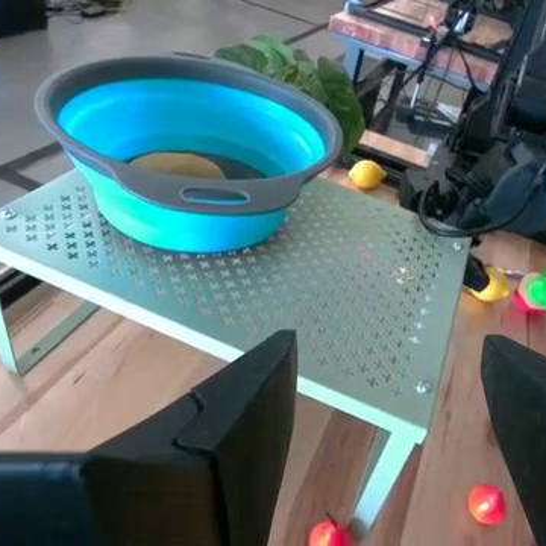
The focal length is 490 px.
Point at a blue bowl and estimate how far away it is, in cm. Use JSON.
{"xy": [126, 108], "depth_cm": 38.2}
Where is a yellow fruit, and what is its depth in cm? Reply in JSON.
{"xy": [366, 175], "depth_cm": 75.7}
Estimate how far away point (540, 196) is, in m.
0.44
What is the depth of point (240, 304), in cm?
31.7
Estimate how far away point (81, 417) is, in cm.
39.4
